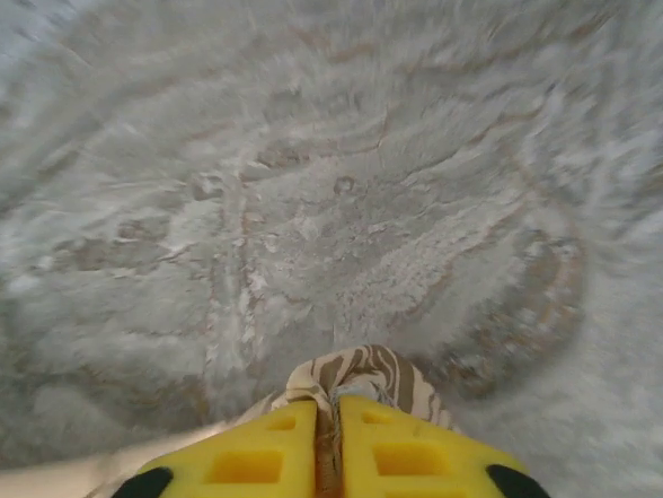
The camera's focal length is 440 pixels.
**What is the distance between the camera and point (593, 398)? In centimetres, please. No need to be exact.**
23 cm.

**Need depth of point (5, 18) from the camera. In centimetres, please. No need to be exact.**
40 cm.

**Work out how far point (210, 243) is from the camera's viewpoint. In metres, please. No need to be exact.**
0.31 m.

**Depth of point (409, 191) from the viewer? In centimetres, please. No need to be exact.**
27 cm.

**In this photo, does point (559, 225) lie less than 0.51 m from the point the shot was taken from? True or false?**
True.

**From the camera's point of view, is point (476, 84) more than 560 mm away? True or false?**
False.

